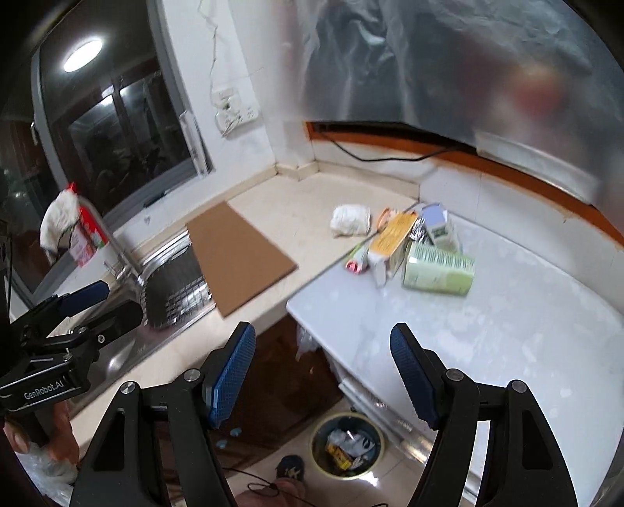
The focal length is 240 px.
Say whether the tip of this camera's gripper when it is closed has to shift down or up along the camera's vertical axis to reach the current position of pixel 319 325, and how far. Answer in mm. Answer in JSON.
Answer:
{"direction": "down", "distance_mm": 59}

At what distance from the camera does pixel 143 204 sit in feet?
2.359

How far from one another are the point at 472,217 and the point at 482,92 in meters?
0.287

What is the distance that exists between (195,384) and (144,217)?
0.923 metres

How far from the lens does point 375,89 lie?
0.392 metres

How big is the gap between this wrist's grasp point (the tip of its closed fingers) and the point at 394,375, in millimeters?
205

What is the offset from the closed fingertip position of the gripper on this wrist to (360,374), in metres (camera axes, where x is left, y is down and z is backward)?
(-0.053, 0.110, -0.158)

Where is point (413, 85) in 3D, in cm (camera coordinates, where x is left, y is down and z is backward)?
(-17.4, -33.2, -32.7)

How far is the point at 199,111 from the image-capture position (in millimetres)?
662

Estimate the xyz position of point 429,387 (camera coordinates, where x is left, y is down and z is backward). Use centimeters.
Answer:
(-3.8, 4.3, -6.9)

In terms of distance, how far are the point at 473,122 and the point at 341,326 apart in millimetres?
413

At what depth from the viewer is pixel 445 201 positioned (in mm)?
495

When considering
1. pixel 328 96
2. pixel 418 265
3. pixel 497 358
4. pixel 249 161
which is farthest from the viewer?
pixel 249 161

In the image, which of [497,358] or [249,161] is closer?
[497,358]

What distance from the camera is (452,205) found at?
484 millimetres

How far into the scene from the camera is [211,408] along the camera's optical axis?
61 mm

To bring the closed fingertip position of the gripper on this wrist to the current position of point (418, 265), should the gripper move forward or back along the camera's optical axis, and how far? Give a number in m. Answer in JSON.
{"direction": "forward", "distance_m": 0.210}

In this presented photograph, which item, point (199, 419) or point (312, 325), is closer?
point (199, 419)

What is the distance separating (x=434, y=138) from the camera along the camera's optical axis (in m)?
0.415

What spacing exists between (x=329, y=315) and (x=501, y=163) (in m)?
0.433

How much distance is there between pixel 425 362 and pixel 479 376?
0.247 meters

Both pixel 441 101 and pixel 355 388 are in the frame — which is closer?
pixel 441 101

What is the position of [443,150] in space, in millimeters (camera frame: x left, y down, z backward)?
(-258, -236, -409)

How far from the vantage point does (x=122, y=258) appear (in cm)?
61.3

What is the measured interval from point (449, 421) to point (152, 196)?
3.323 feet

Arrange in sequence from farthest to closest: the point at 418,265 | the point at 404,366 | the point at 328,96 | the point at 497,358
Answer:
the point at 328,96
the point at 418,265
the point at 497,358
the point at 404,366

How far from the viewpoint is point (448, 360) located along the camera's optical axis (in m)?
0.265
